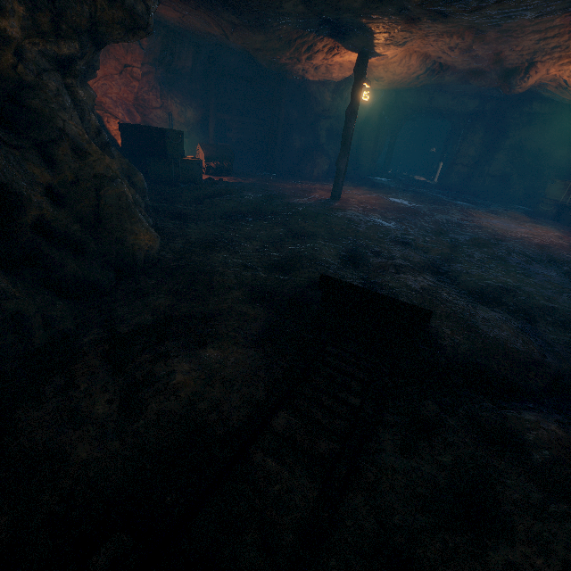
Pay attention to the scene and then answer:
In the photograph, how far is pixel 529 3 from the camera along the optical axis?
514cm

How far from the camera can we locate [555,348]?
401 cm

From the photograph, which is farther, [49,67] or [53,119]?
[49,67]

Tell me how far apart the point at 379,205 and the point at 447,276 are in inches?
251

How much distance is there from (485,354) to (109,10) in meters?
7.27

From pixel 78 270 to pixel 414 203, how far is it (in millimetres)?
12707

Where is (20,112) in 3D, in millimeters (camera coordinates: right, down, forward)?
(-3475, -2260, 3738)

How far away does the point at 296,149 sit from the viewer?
16359mm

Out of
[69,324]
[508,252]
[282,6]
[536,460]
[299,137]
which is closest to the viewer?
[536,460]

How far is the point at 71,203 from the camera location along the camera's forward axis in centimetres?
399

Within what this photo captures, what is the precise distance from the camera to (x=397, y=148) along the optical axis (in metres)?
27.3

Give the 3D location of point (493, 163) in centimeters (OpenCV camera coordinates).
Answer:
(1236, -722, 1694)

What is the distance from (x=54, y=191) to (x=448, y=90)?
19.7 metres

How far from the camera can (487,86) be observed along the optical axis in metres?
11.5

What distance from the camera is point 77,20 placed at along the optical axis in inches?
166

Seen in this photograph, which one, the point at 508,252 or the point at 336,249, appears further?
the point at 508,252

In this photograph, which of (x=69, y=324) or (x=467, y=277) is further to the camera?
(x=467, y=277)

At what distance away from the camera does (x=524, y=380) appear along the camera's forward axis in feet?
10.6

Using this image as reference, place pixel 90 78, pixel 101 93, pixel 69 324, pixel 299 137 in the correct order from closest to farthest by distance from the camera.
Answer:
pixel 69 324 → pixel 90 78 → pixel 101 93 → pixel 299 137

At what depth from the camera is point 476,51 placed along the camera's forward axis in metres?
9.49

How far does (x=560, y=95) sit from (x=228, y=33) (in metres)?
12.9

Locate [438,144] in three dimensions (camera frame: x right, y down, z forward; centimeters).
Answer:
(1385, -1272, 2584)

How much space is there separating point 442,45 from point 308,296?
36.0ft
